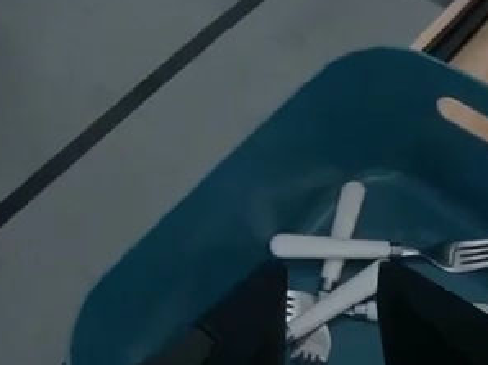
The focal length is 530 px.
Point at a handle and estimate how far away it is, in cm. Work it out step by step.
Pixel: (292, 244)
Edge pixels: (271, 246), (390, 246)
Apparent size = 390 - 271 = 119 px
Real size ≈ 8.6 cm
Depth = focal length · real size / apparent size = 530 · 8.6 / 119 = 38.3 cm
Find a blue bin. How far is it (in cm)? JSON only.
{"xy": [361, 128], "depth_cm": 38.9}
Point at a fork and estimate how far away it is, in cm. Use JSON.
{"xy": [456, 256], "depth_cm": 37.7}
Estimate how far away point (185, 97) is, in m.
1.64
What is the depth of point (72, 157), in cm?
157.8
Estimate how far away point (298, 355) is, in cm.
35.7
